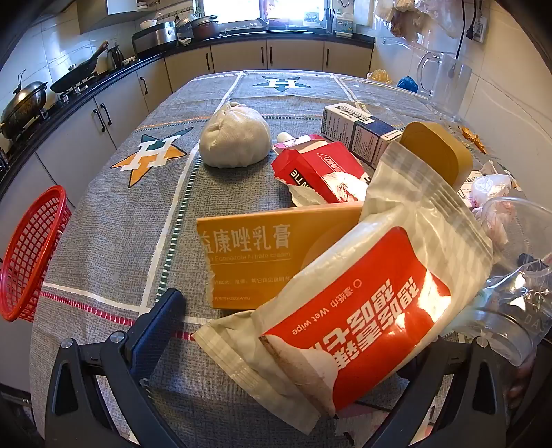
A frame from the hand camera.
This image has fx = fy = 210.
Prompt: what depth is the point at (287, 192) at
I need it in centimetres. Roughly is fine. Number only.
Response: 16

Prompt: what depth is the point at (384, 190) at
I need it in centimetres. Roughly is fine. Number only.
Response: 8

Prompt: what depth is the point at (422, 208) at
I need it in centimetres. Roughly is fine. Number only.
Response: 7

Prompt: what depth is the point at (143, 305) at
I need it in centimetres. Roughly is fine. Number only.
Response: 10

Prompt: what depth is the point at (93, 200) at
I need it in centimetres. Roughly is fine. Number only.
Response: 16

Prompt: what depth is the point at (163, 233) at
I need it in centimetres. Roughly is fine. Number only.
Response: 14

